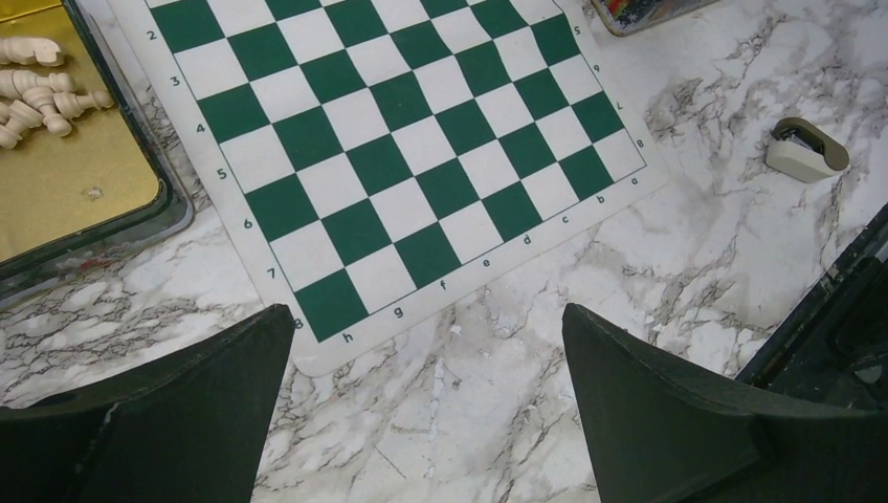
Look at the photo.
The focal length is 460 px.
Operator: Does aligning the hand with the board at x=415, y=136 involve moving right? Write 1 for yes and 0 for no.
Robot: 0
Operator: Would you need to slide right to line up with the gold tray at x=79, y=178? Write 1 for yes and 0 for no.
Robot: 0
